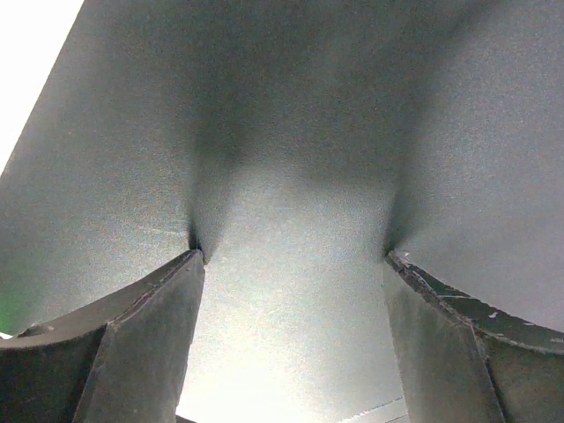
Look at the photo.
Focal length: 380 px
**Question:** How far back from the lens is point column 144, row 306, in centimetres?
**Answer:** 9.3 cm

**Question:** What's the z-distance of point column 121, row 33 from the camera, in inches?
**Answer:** 3.7 in

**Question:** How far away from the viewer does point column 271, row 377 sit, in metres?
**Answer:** 0.219 m

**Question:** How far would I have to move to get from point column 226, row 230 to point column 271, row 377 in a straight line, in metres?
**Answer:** 0.119 m

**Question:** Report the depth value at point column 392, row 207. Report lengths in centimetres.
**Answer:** 13.1 cm

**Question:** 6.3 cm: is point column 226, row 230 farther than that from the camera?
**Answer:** Yes

